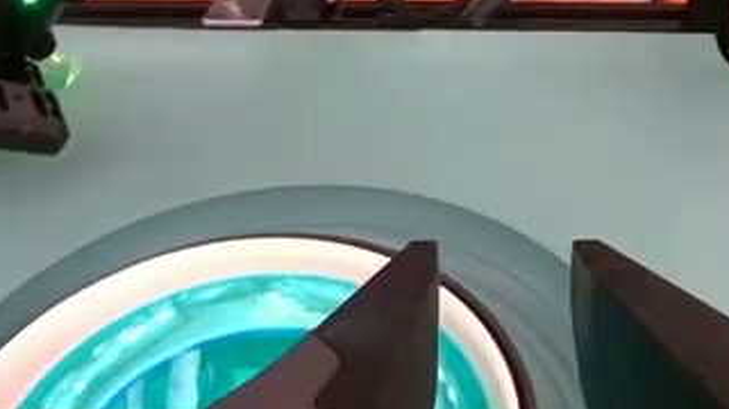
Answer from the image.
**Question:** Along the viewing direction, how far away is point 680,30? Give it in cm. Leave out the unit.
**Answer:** 63.7

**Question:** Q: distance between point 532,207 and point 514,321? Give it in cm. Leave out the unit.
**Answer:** 13.2

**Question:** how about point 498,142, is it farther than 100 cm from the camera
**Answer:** No

